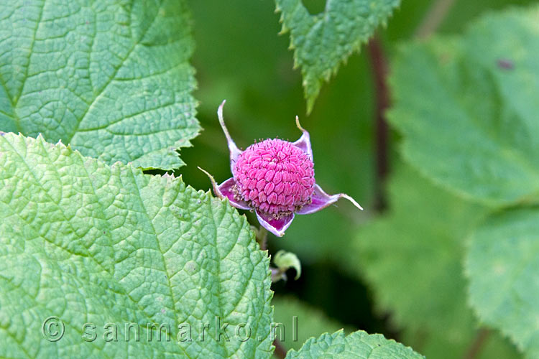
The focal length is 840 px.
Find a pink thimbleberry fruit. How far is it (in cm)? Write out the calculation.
Position in the image: (274, 180)
Opposite edges: (230, 161), (361, 209)
Apparent size = sqrt((361 - 230)^2 + (209 - 161)^2) = 140 px
Actual size ≈ 2.6 cm
Distance from the camera = focal length * actual size / apparent size = 840 * 2.6 / 140 = 15.6 cm
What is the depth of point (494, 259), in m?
0.209
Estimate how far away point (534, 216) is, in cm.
21.5
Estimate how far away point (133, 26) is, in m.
0.170
